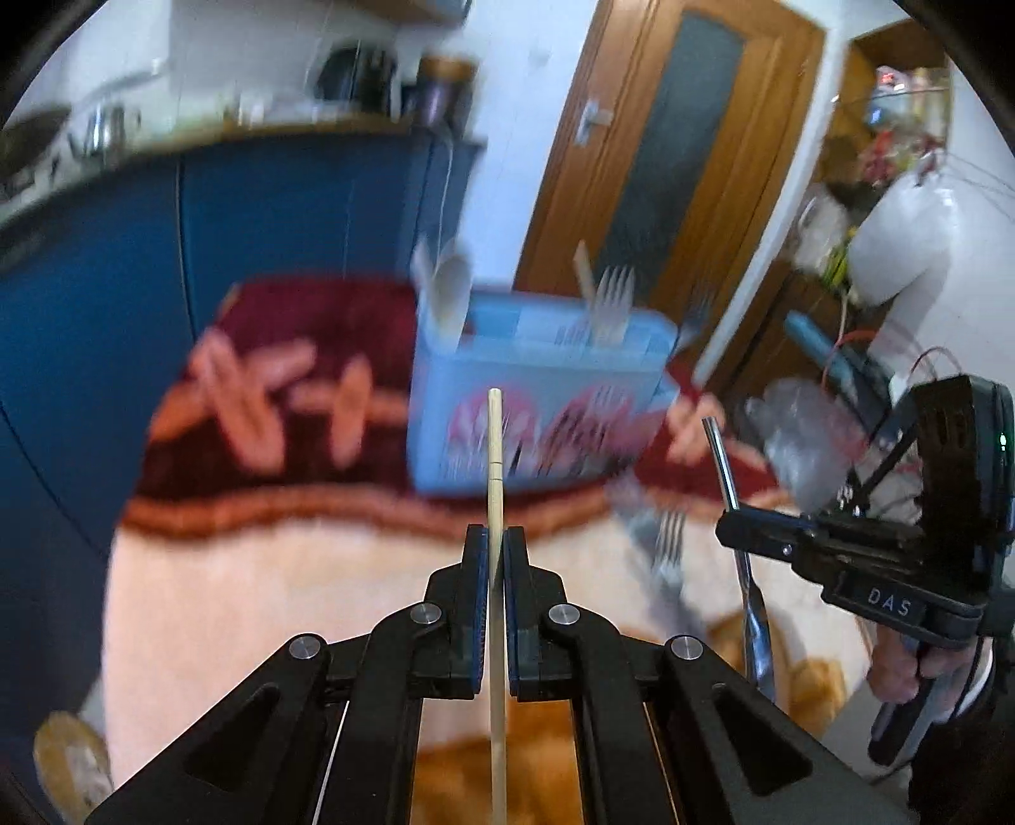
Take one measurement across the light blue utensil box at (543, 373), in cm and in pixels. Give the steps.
Physical span ≈ 13.4 cm
Endpoints: (543, 296), (543, 488)
Span in pixels = 488 - 296 = 192 px
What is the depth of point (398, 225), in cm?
104.1
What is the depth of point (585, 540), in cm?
24.7
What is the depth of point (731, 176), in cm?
101.5
